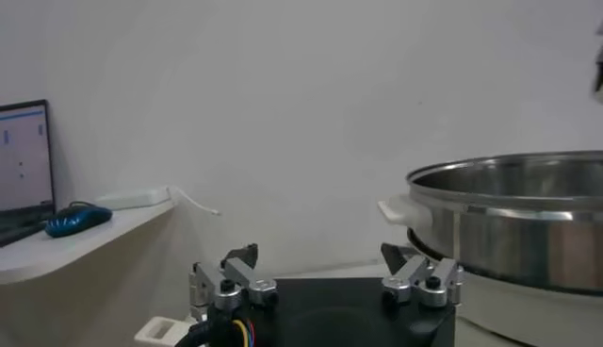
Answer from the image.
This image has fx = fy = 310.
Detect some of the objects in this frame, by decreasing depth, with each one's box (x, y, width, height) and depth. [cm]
1. black laptop: [0, 100, 56, 147], 64.9 cm
2. white power adapter: [95, 187, 76, 23], 61.0 cm
3. blue computer mouse: [45, 202, 67, 36], 46.7 cm
4. silver metal pot: [379, 151, 224, 144], 23.6 cm

